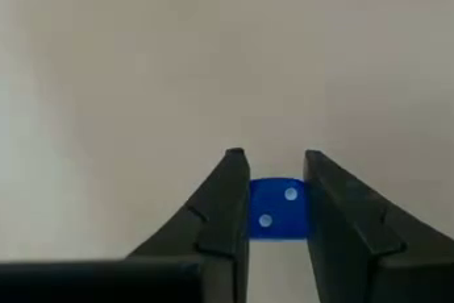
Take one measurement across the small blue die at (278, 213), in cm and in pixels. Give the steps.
Real size ≈ 1.4 cm
Opposite edges: (278, 178), (278, 240)
Apparent size = 240 - 178 = 62 px
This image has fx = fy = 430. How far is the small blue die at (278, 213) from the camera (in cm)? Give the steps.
Depth = focal length * real size / apparent size = 430 * 1.4 / 62 = 9.7 cm
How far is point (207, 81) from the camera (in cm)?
14.6
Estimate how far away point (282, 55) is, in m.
0.137
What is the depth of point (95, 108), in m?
0.162
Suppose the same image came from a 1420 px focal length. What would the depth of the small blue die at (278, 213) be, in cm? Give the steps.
Depth = focal length * real size / apparent size = 1420 * 1.4 / 62 = 32.1 cm
